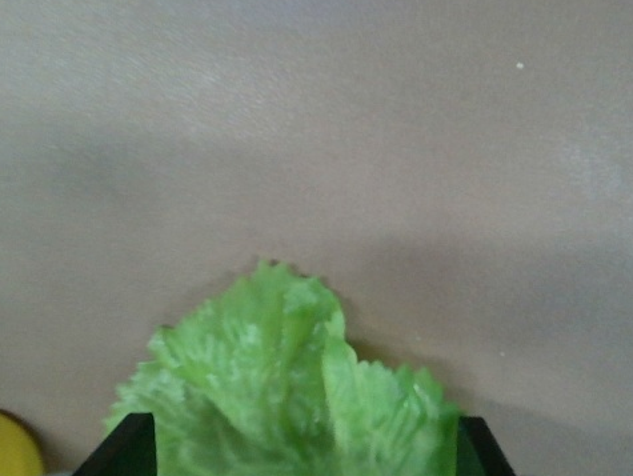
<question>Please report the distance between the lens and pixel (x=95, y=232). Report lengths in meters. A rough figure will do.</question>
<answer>About 0.17 meters.</answer>
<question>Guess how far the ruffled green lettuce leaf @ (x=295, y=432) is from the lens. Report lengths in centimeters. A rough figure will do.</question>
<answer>About 15 centimeters.</answer>
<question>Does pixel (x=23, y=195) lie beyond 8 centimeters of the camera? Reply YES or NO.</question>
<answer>YES.</answer>
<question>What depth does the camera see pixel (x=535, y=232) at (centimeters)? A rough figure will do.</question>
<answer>About 16 centimeters.</answer>
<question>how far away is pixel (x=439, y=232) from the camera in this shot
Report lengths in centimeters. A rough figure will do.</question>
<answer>About 16 centimeters.</answer>
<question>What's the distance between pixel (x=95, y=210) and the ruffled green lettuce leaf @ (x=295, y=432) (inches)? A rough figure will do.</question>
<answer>About 4 inches.</answer>
